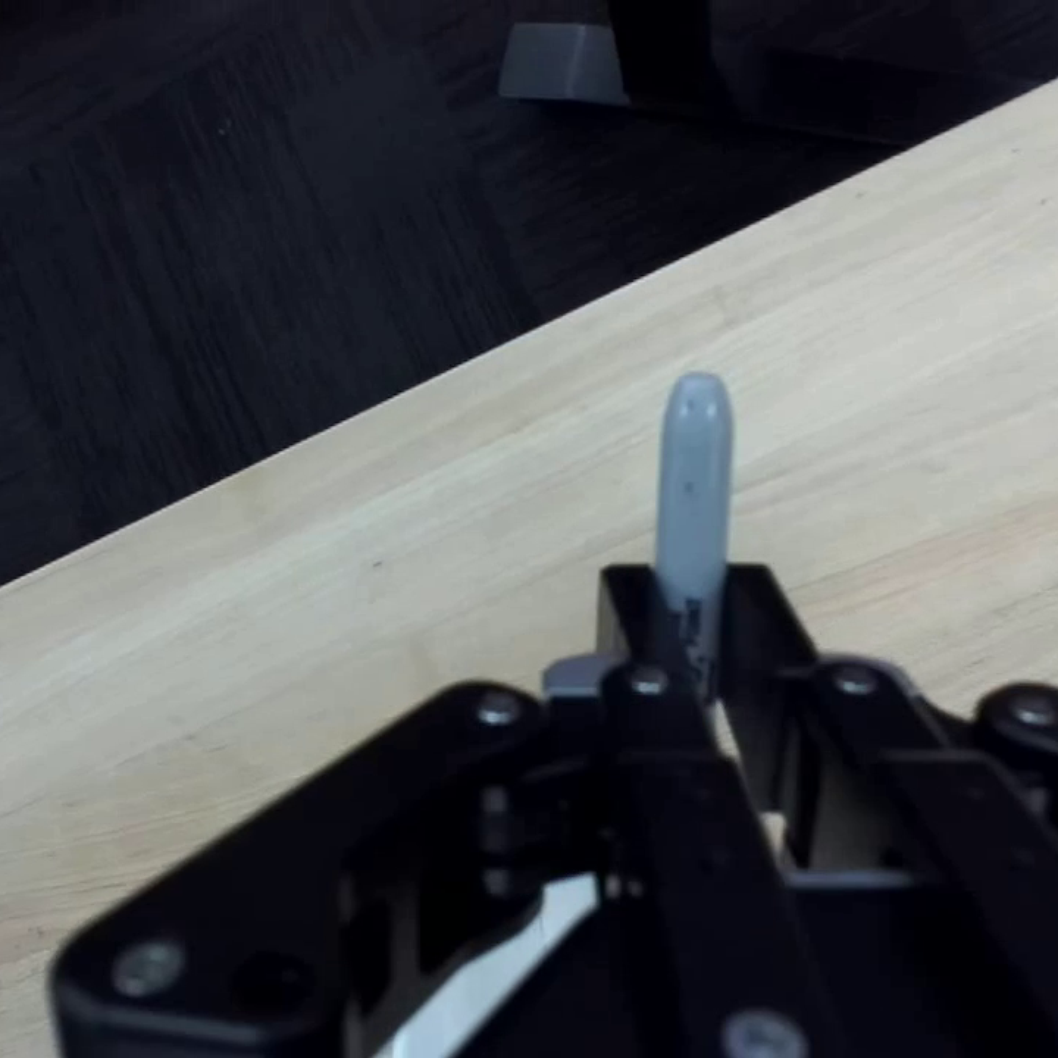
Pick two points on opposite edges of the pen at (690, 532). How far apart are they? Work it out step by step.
Physical size ~ 1.1 cm
Endpoints: (658, 531), (728, 535)
Apparent size = sqrt((728 - 658)**2 + (535 - 531)**2) = 70 px
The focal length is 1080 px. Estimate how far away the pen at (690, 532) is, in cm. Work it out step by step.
Distance = focal length * physical size / apparent size = 1080 * 1.1 / 70 = 17.0 cm
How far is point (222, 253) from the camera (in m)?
1.275
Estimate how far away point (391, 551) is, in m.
0.318
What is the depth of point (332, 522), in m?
0.322
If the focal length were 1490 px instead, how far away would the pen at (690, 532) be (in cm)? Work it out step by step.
Distance = focal length * physical size / apparent size = 1490 * 1.1 / 70 = 23.4 cm
